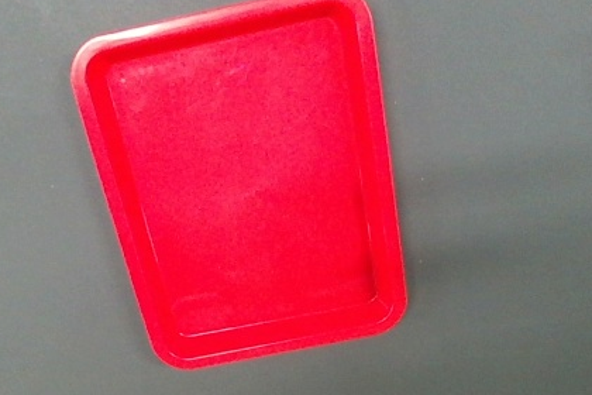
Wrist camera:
- the red plastic tray z-depth: 511 millimetres.
- object width the red plastic tray: 264 millimetres.
